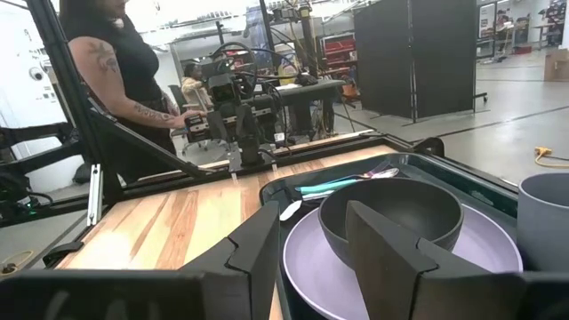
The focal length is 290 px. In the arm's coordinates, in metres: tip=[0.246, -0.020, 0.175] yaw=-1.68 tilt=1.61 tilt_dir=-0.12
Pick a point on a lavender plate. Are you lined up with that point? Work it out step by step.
Lavender plate: pixel (323, 279)
Spot straight below the gripper: below the image
Error right in the image ≈ 0.009 m
Error up in the image ≈ 0.184 m
Image right, in the arm's axes = (cos(yaw), sin(yaw)) = (cos(-1.68), sin(-1.68)) = (-0.109, -0.994)
Image up, in the arm's axes = (-sin(yaw), cos(yaw)) = (0.994, -0.109)
Move = error right * image right + error up * image up = 0.009 * (-0.109, -0.994) + 0.184 * (0.994, -0.109) = (0.182, -0.029) m
Target = tip + move = (0.246, -0.020) + (0.182, -0.029) = (0.428, -0.049) m
Distance to move = sqrt(0.182^2 + (-0.029)^2) = 0.184 m
Lined up (within 0.02 m)? 0.184 >= 0.02, so no
